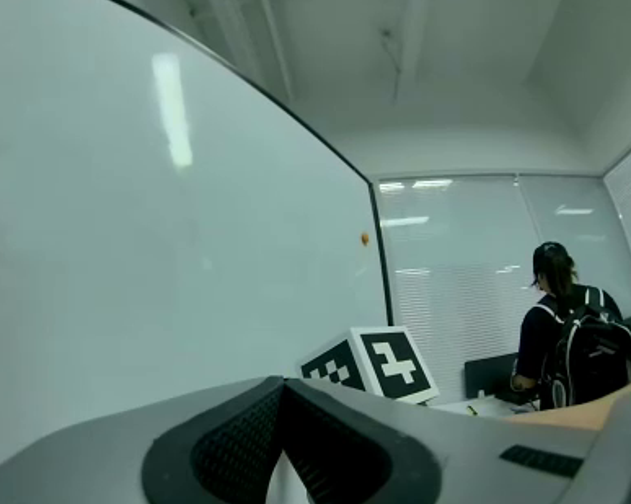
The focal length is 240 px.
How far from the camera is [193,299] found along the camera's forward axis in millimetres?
243

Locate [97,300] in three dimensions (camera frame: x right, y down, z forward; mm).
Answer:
(-189, 43, 162)

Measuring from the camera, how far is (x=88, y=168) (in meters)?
0.176

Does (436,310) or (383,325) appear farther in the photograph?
(436,310)

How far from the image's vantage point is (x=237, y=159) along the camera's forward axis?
353 mm

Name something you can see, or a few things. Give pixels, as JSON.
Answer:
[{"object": "whiteboard", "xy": [0, 252]}]

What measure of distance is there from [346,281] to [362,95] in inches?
93.58

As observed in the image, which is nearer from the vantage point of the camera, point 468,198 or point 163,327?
point 163,327

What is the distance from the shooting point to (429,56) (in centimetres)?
199.6

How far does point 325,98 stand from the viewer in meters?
2.258

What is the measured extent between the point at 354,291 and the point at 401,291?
4.281 feet

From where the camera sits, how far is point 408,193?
191.6cm

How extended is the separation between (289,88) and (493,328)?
2.650 m

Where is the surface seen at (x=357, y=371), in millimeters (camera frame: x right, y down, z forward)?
(30, 80, 157)

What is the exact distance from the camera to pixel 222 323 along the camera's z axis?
0.264 meters

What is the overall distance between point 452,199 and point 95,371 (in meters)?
2.204

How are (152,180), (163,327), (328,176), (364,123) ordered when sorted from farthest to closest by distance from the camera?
1. (364,123)
2. (328,176)
3. (152,180)
4. (163,327)

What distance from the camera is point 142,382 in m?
0.175
